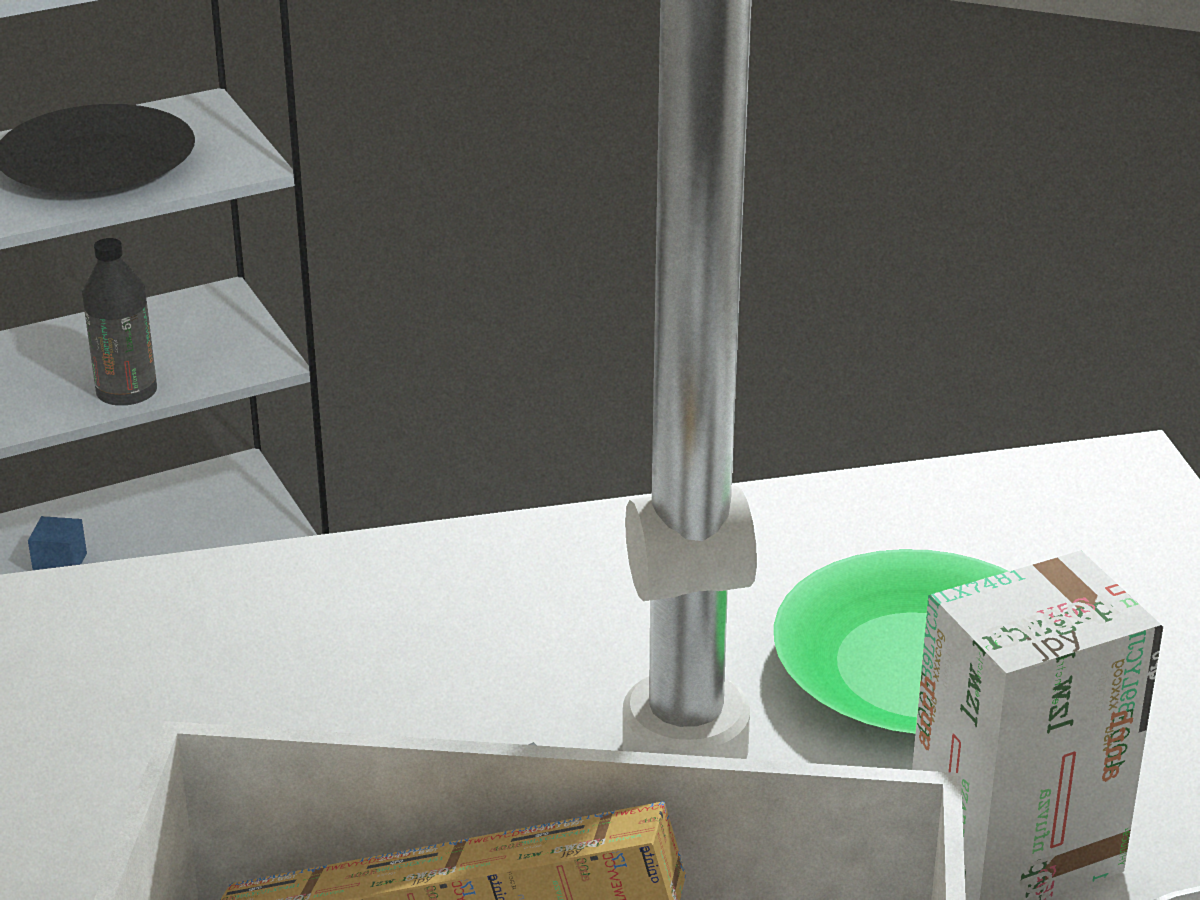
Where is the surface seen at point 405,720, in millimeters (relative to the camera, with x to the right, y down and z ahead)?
(-109, 151, 1334)

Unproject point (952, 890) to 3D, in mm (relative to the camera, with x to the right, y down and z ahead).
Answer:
(155, 194, 1050)

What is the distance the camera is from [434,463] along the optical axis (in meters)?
3.098

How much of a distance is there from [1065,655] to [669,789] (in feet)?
0.646

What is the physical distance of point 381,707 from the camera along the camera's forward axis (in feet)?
4.408

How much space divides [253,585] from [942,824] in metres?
0.509

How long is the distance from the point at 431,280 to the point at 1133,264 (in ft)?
3.408

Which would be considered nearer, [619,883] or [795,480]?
[619,883]

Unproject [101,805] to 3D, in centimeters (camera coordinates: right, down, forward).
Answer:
(-26.6, 19.0, 127.6)

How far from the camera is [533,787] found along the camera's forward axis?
1.136 metres

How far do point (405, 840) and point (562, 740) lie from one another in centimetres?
17.5

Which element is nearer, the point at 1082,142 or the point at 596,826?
the point at 596,826

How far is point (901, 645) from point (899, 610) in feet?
0.107

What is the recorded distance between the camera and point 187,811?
116.8 centimetres

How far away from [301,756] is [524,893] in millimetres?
132

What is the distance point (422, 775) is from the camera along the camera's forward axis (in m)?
1.139

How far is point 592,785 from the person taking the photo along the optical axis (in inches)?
44.55

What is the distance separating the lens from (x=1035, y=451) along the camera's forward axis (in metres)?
1.560

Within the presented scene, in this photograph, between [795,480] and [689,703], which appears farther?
[795,480]

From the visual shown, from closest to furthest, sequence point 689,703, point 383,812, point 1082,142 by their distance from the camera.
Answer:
point 383,812 → point 689,703 → point 1082,142

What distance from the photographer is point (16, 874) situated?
1.232 metres

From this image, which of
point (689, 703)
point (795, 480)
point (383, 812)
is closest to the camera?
point (383, 812)

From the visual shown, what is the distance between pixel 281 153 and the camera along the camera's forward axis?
3.851 meters
